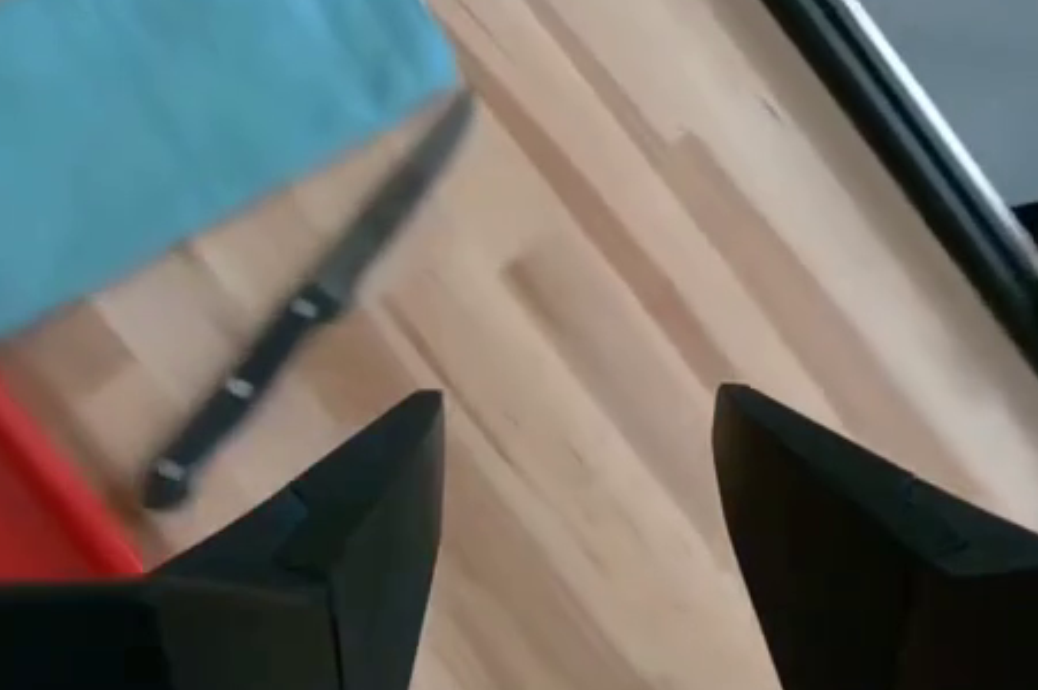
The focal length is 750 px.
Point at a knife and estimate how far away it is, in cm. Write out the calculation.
Position in the image: (298, 323)
Opposite edges: (147, 506), (473, 116)
Size in the image = √((473 - 147)² + (506 - 116)²) = 508 px
True size ≈ 20.4 cm
Depth = focal length · true size / size in the image = 750 · 20.4 / 508 = 30.1 cm
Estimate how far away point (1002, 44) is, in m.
1.39
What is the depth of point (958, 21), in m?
1.37
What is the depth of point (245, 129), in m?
0.30
